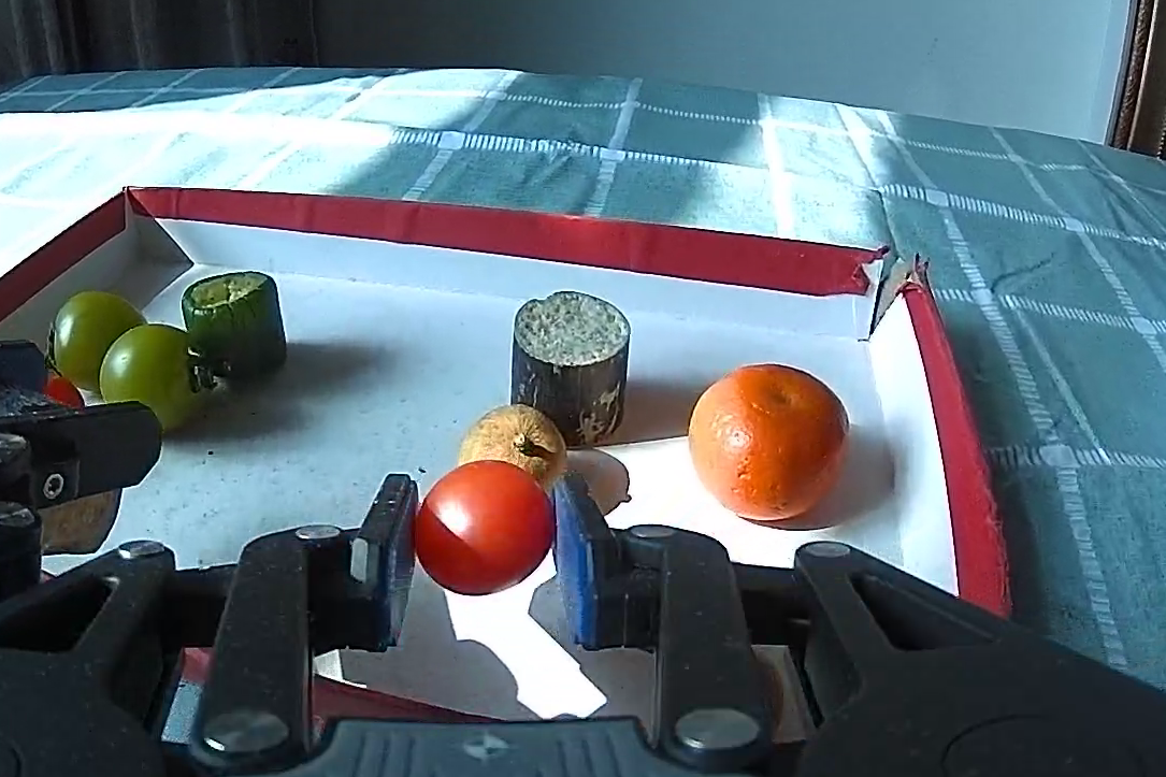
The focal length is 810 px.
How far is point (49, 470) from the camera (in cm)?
13.2
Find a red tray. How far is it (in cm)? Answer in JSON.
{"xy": [970, 446], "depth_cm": 17.8}
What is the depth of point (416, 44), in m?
1.24
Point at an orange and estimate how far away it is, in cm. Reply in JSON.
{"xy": [767, 440], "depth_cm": 19.1}
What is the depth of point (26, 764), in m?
0.05
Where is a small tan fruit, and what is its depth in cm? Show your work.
Position in the image: (514, 434)
Edges: (469, 429), (566, 456)
Apparent size = √((566 - 469)² + (456 - 429)²) = 101 px
True size ≈ 2.6 cm
Distance from the camera = focal length · true size / apparent size = 810 · 2.6 / 101 = 20.9 cm
